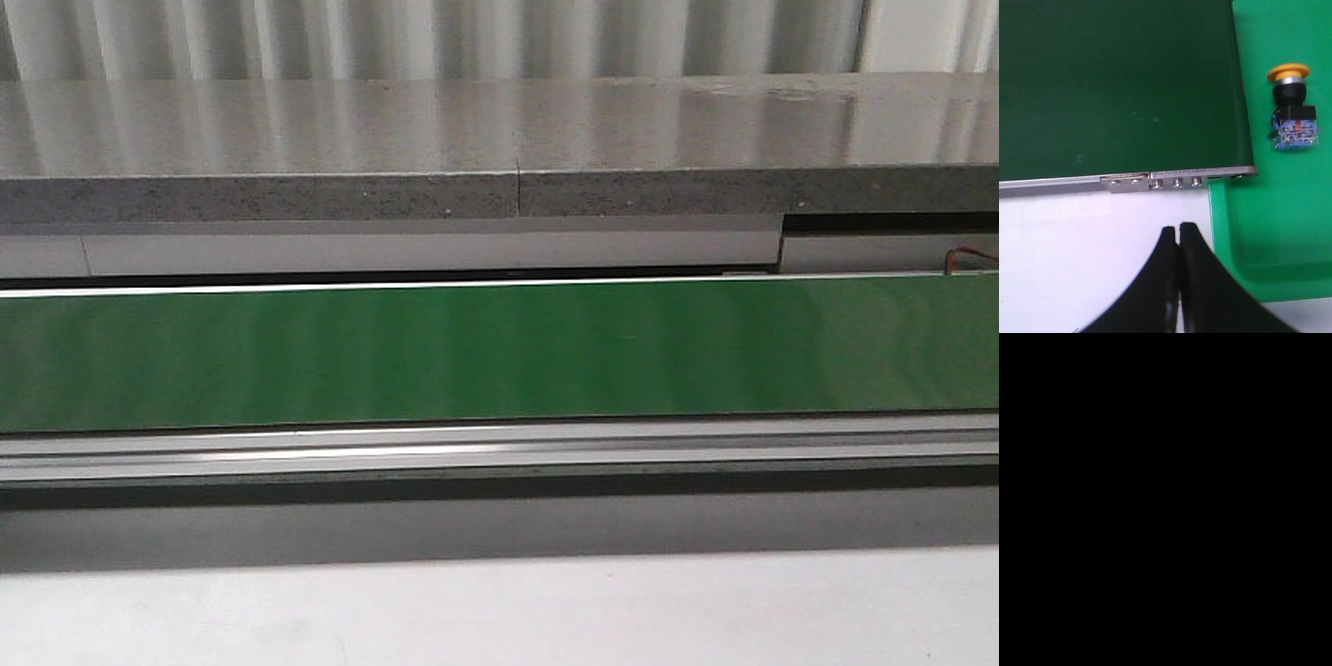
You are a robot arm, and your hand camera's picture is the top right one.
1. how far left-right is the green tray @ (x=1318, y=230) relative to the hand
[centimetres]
right: 12.2 cm
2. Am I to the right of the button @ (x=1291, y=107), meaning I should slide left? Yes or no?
no
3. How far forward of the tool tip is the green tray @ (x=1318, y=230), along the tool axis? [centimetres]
16.8 cm
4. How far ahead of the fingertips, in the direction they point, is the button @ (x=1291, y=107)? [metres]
0.200 m
